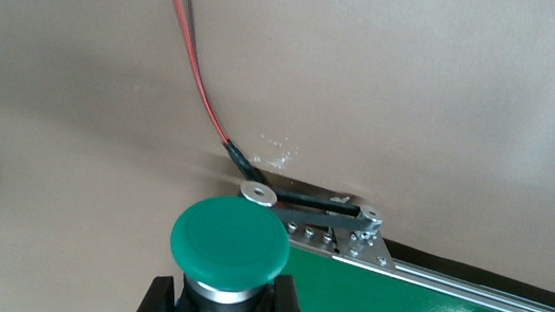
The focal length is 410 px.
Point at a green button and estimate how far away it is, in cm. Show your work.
Position in the image: (228, 240)
Edge pixels: (176, 222), (283, 265)
Size in the image = √((283 - 176)² + (265 - 222)²) = 115 px
Real size ≈ 3.8 cm
Distance = focal length × real size / size in the image = 410 × 3.8 / 115 = 13.5 cm
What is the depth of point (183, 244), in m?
0.132
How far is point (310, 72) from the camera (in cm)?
32.0
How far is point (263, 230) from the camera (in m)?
0.140
